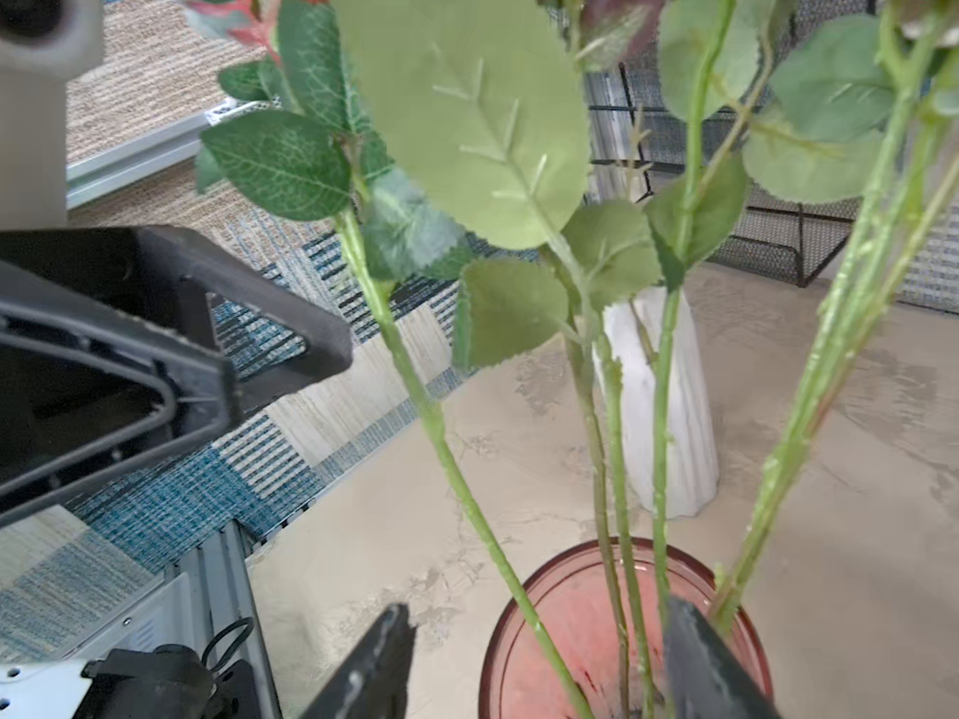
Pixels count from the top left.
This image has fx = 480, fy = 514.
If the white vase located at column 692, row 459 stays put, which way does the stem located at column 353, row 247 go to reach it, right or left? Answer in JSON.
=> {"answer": "right"}
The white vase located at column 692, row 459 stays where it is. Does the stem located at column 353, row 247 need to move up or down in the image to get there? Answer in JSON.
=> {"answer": "down"}
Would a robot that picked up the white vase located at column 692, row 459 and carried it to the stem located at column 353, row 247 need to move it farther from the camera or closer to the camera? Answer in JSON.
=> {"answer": "closer"}
